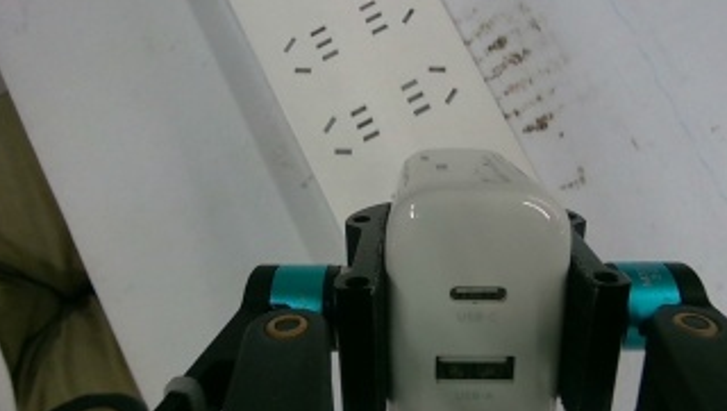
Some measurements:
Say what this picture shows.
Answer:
A black gripper with teal parts grips a white charger with USB-C and USB-A ports, with a white multi-socket power strip lying on a white, marked surface beyond it.
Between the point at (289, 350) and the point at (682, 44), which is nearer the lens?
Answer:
The point at (289, 350).
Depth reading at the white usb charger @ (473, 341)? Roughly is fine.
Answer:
About 8 cm.
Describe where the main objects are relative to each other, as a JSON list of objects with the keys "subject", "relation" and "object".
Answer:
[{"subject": "white charger", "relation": "between", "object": "black gripper fingers"}, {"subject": "white power strip", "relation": "on", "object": "white surface"}]
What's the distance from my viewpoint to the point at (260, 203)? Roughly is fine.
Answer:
About 25 cm.
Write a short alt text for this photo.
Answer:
A robotic gripper holds a white USB charger above a white power strip on a pale surface.
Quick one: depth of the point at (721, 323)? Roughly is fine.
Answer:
About 7 cm.
